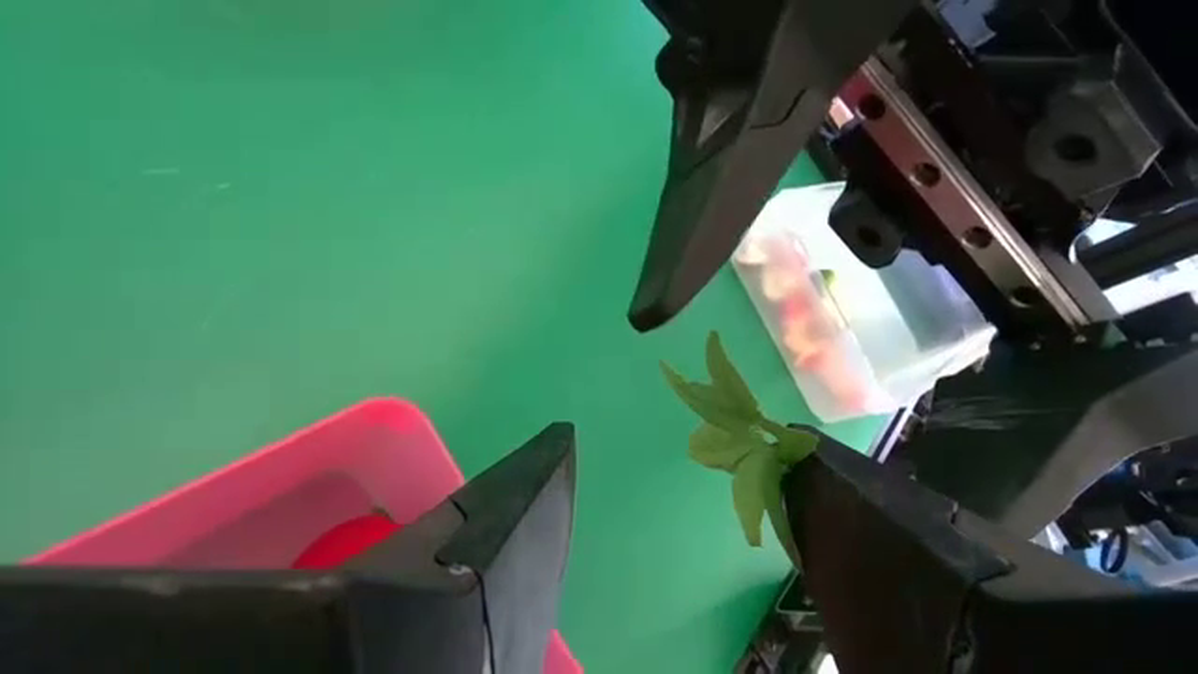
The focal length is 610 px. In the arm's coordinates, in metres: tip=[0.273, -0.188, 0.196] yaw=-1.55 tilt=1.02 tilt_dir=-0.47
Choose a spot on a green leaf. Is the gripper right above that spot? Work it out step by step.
Green leaf: pixel (745, 405)
Going straight down, the gripper lands at: (331, 578)
Offset right in the picture ≈ 0.013 m
Offset up in the picture ≈ 0.009 m
Picture right, in the arm's axes = (cos(yaw), sin(yaw)) = (cos(-1.55), sin(-1.55)) = (0.021, -1.000)
Picture up, in the arm's axes = (-sin(yaw), cos(yaw)) = (1.000, 0.021)
Move = offset right * picture right + offset up * picture up = 0.013 * (0.021, -1.000) + 0.009 * (1.000, 0.021) = (0.009, -0.013) m
Goal = tip + move = (0.273, -0.188) + (0.009, -0.013) = (0.282, -0.201) m
Length of the move = sqrt(0.009^2 + (-0.013)^2) = 0.016 m
Lined up (within 0.02 m)? 0.016 < 0.02, so yes
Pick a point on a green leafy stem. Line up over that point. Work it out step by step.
Green leafy stem: pixel (742, 442)
Going straight down, the gripper lands at: (331, 578)
Offset right in the picture ≈ 0.012 m
Offset up in the picture ≈ 0.002 m
Picture right, in the arm's axes = (cos(yaw), sin(yaw)) = (cos(-1.55), sin(-1.55)) = (0.021, -1.000)
Picture up, in the arm's axes = (-sin(yaw), cos(yaw)) = (1.000, 0.021)
Move = offset right * picture right + offset up * picture up = 0.012 * (0.021, -1.000) + 0.002 * (1.000, 0.021) = (0.002, -0.012) m
Goal = tip + move = (0.273, -0.188) + (0.002, -0.012) = (0.275, -0.200) m
Length of the move = sqrt(0.002^2 + (-0.012)^2) = 0.012 m
Already lined up (within 0.02 m)? 0.012 < 0.02, so yes
